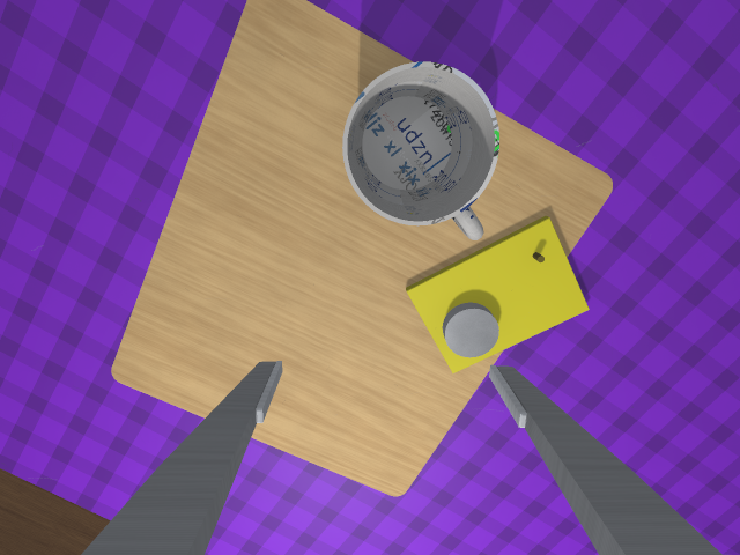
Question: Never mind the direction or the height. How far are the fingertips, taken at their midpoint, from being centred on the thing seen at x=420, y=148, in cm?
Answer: 8 centimeters

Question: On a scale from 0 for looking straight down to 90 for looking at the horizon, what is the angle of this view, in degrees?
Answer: 18°

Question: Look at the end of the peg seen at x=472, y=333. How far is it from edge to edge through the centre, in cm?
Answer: 4 centimeters

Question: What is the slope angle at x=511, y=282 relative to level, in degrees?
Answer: 0°

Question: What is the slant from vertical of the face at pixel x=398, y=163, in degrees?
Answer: 90°

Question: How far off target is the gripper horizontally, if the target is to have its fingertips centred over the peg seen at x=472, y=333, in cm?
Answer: 9 centimeters

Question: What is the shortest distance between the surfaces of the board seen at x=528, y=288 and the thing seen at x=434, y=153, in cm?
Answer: 4 centimeters

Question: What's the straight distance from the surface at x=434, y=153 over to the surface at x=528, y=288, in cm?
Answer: 12 centimeters

